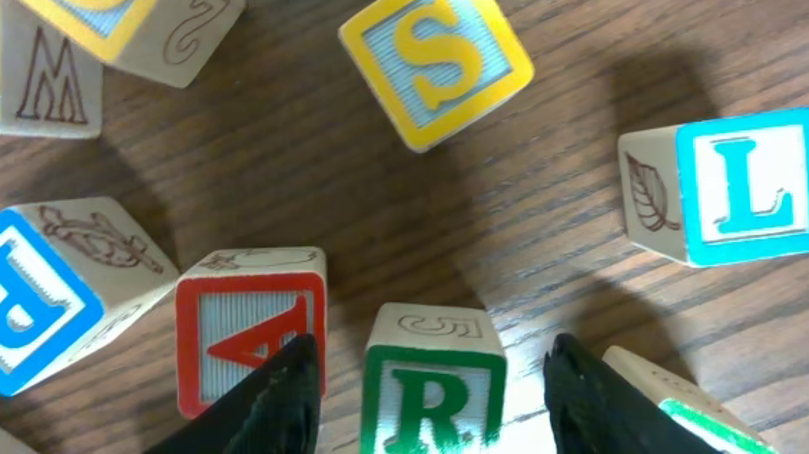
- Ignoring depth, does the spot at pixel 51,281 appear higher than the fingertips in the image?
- Yes
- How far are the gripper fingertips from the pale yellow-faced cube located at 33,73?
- Roughly 105 millimetres
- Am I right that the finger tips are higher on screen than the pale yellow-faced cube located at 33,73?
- No
